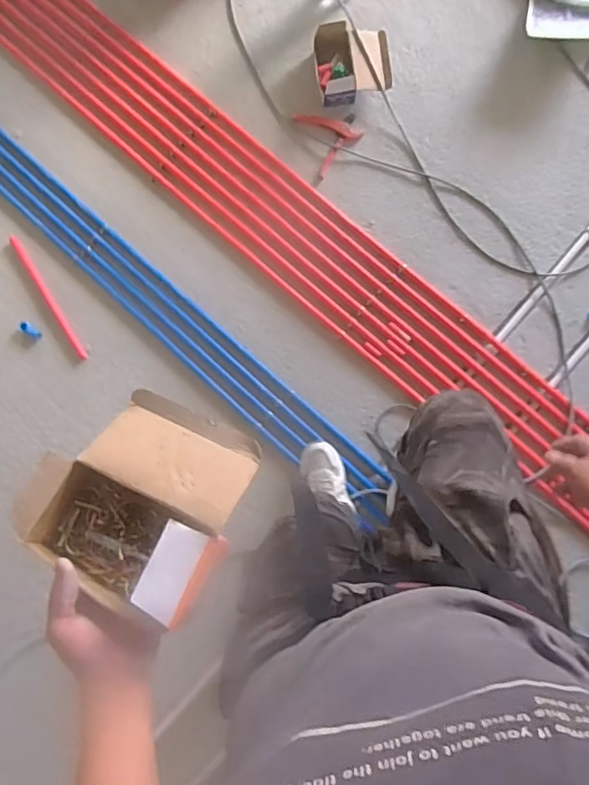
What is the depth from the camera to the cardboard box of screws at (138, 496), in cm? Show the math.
Edge pixels: (198, 415), (89, 598)
Actual size across the line of sight ~ 22.7 cm
Size in the image = sqrt((198 - 89)**2 + (598 - 415)**2) = 213 px
Focal length ~ 530 px
Distance = focal length * actual size / size in the image = 530 * 22.7 / 213 = 56.5 cm
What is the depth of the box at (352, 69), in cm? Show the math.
Edge pixels: (342, 20), (342, 106)
Actual size across the line of sight ~ 24.4 cm
Size in the image = 106 - 20 = 86 px
Distance = focal length * actual size / size in the image = 530 * 24.4 / 86 = 150.4 cm
